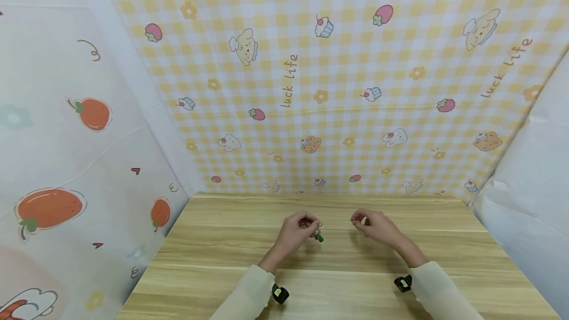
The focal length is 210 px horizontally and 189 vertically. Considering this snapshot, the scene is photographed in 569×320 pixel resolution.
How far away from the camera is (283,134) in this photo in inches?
24.67

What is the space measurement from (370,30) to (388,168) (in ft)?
1.489

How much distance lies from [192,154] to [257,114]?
294mm

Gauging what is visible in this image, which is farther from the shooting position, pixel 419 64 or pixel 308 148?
pixel 308 148

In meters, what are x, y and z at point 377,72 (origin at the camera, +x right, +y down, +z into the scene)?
(0.222, -0.240, 0.513)

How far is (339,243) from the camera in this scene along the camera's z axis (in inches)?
24.15

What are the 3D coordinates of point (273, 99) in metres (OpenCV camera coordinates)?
(-0.038, -0.180, 0.552)

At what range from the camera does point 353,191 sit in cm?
75.9

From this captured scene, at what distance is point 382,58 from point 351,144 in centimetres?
26.8

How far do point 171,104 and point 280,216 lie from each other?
1.676ft

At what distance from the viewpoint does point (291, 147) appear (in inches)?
26.00

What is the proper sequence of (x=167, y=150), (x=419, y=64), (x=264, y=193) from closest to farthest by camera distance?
(x=419, y=64)
(x=167, y=150)
(x=264, y=193)

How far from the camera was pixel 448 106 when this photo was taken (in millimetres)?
551

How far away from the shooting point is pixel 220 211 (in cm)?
73.7

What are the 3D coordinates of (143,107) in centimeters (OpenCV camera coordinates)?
(-39.9, -16.0, 57.3)

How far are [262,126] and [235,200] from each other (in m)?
0.351

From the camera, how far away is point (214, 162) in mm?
718

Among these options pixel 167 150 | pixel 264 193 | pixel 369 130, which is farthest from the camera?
pixel 264 193

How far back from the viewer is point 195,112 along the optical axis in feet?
1.970

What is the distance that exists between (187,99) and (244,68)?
197 millimetres

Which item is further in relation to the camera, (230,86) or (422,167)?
(422,167)

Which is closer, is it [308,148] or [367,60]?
[367,60]

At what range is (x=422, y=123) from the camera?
1.924 feet
